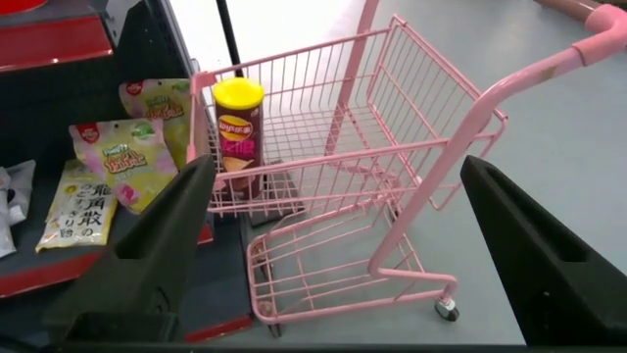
(1) How wide is the yellow lid where the fingers would close on it?
[A] 6.7 cm
[B] 4.2 cm
Solution: A
(2) At what distance from the camera does the yellow lid appear?
[A] 22.7 cm
[B] 44.2 cm
Solution: B
